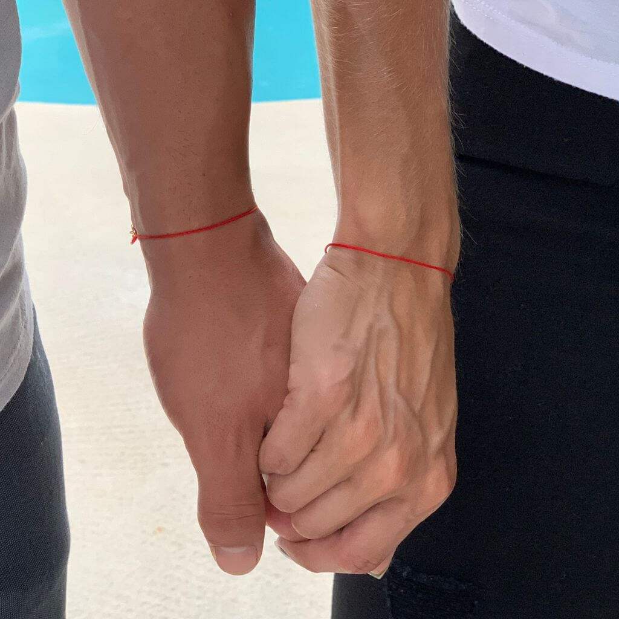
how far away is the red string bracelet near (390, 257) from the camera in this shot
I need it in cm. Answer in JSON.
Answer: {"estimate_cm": 52.4}
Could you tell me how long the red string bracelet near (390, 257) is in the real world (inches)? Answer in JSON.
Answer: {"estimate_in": 2.3}
